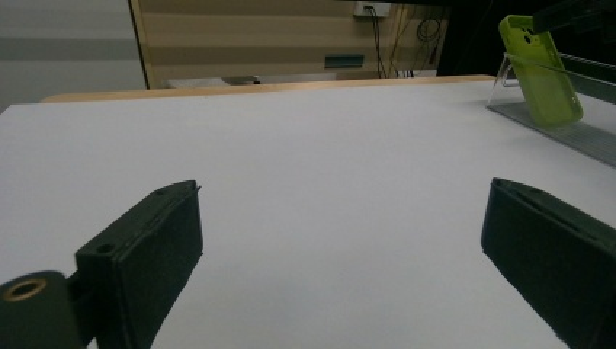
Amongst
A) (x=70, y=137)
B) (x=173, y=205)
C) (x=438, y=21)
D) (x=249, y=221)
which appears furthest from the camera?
(x=438, y=21)

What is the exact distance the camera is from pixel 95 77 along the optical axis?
3.987 ft

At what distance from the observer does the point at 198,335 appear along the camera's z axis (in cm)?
14.5

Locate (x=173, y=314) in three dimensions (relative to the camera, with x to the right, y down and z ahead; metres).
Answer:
(-0.066, 0.069, 0.153)

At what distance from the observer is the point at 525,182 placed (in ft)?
0.91

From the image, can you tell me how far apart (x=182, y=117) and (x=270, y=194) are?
0.568ft

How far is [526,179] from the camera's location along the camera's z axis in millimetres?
282

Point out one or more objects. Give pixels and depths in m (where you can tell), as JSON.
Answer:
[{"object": "case", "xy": [542, 69], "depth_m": 0.364}, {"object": "clear stand", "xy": [574, 131]}]

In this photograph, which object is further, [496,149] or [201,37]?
[201,37]

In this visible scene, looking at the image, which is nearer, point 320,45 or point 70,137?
point 70,137

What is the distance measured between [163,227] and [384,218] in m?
0.17

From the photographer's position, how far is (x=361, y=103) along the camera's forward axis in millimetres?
417

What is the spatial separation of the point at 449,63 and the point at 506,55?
119.3 centimetres

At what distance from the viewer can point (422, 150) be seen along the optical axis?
0.32 meters

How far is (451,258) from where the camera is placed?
196 mm

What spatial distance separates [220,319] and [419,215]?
0.494 ft

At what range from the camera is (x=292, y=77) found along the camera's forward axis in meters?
1.52

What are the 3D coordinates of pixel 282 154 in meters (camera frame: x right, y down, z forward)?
(-0.024, -0.018, 0.291)
